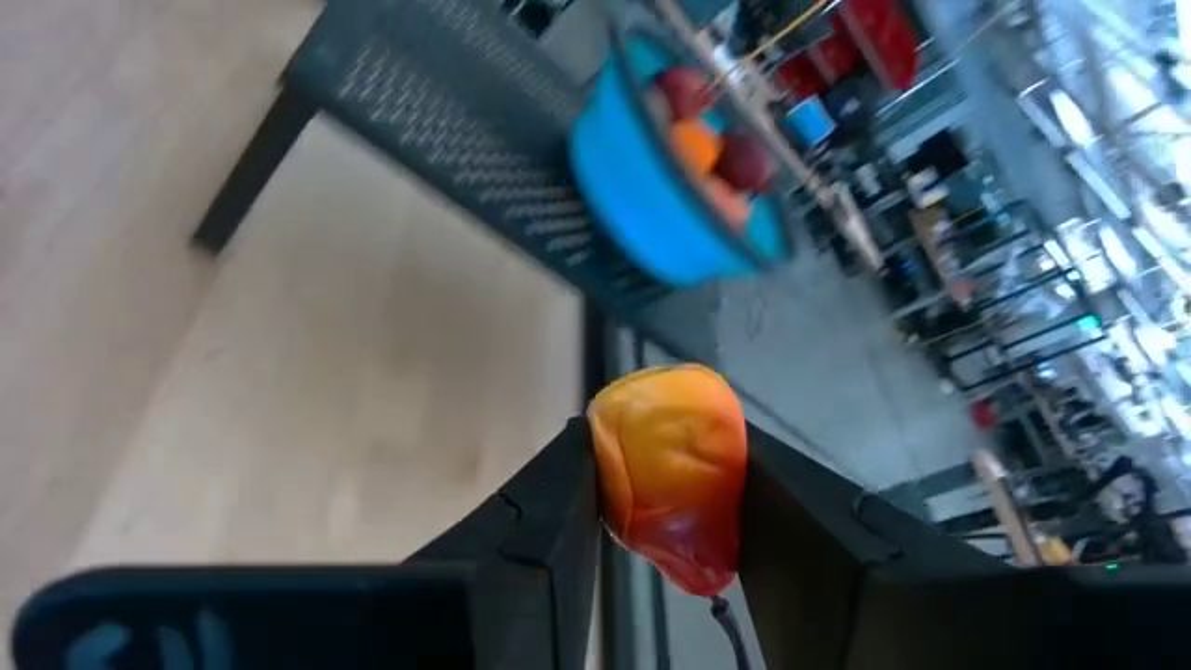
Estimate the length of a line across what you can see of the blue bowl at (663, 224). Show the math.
Actual span ≈ 14.8 cm
Edge pixels: (599, 74), (735, 274)
Span in pixels = sqrt((735 - 599)^2 + (274 - 74)^2) = 242 px
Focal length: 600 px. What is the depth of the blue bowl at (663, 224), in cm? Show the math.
Distance from the camera = focal length * actual span / span in pixels = 600 * 14.8 / 242 = 36.7 cm
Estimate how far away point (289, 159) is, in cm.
39.9
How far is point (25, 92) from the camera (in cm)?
29.4
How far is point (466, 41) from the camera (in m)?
0.367
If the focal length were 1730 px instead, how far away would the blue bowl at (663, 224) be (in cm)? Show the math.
Distance from the camera = focal length * actual span / span in pixels = 1730 * 14.8 / 242 = 105.8 cm
